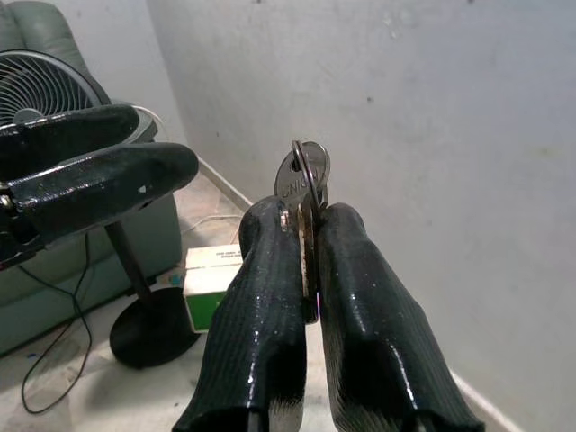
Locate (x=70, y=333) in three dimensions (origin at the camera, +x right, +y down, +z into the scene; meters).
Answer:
(-0.613, 0.342, 1.030)

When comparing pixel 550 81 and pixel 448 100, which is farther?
pixel 448 100

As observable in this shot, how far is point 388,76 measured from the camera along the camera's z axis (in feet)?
2.063

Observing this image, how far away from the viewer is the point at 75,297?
38.92 inches

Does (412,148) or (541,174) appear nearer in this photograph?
(541,174)

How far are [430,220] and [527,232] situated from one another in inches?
6.55

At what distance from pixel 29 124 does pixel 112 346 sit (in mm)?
954

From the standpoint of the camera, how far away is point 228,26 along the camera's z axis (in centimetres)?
100.9

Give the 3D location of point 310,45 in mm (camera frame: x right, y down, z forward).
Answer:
(52, -355, 767)

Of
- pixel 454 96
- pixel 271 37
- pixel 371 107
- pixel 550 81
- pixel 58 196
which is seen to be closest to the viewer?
pixel 58 196

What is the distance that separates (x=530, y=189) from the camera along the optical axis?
1.629 feet

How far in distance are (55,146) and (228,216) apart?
119.6 cm

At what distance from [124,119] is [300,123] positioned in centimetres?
73.7

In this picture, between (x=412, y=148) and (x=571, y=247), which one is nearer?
(x=571, y=247)

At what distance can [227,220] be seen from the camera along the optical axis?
1.346 metres

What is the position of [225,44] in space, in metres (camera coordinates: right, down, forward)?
(-0.178, -0.493, 1.058)

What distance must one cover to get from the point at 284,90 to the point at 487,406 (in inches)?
32.01

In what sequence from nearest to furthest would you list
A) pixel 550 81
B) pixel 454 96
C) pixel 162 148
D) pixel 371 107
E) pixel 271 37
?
pixel 162 148, pixel 550 81, pixel 454 96, pixel 371 107, pixel 271 37

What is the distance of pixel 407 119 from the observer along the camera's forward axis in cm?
62.7

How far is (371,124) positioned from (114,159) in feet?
2.089

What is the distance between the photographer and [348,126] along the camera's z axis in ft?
2.489

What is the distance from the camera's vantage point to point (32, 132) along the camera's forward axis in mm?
166

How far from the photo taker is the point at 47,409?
2.891 ft
